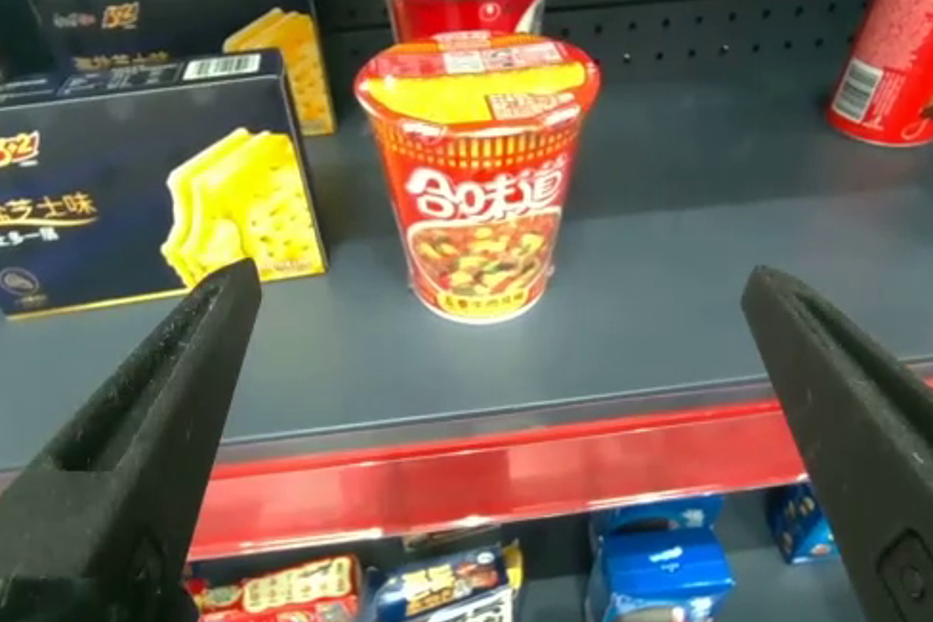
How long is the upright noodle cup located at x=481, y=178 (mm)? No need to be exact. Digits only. 122
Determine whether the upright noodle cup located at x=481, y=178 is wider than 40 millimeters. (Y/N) Y
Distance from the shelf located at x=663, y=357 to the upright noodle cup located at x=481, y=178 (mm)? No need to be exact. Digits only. 119
